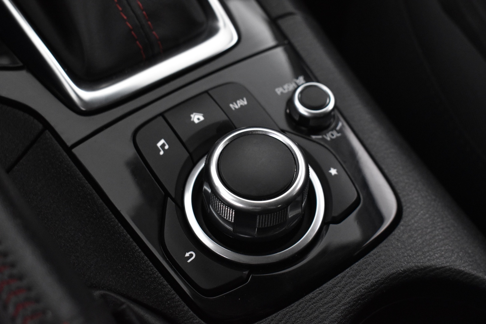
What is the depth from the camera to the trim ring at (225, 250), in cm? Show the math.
Edges: (184, 210), (324, 210)
Physical size parallel to the image plane ≈ 5.7 cm
Size in pixels = 324 − 184 = 140 px
Focal length ≈ 700 px
Depth = focal length × physical size / size in pixels = 700 × 5.7 / 140 = 28.5 cm
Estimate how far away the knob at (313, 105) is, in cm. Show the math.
Edges: (287, 105), (335, 105)
Physical size parallel to the image plane ≈ 2.1 cm
Size in pixels = 335 − 287 = 48 px
Depth = focal length × physical size / size in pixels = 700 × 2.1 / 48 = 30.6 cm
